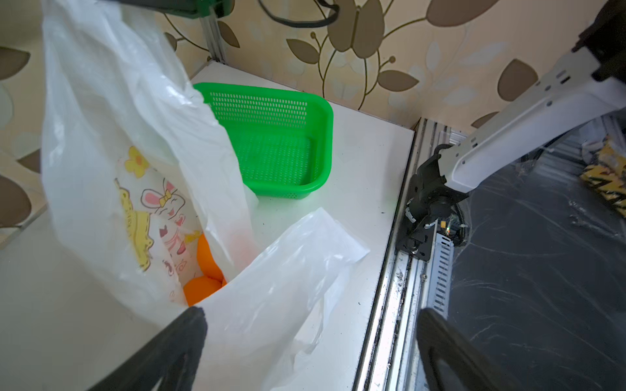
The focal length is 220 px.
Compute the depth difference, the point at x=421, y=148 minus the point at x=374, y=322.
8.2 in.

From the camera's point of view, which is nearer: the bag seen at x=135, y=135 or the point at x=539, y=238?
The bag seen at x=135, y=135.

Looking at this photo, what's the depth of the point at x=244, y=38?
28.0 in.

